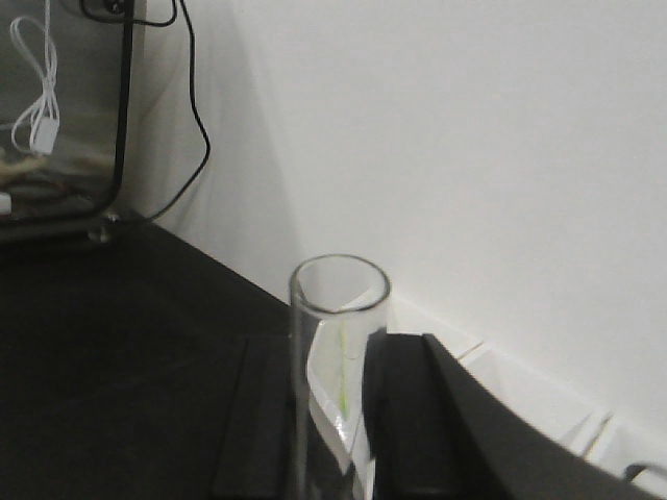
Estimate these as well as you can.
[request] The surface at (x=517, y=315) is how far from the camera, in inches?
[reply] 26.2 inches
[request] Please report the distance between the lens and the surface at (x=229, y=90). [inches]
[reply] 38.2 inches
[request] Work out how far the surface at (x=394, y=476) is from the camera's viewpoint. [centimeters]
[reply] 7.6 centimeters
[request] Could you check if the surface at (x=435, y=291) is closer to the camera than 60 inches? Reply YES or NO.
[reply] YES
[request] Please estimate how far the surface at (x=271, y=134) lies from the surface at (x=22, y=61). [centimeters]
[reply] 39.8 centimeters
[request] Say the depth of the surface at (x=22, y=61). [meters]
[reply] 0.809 meters
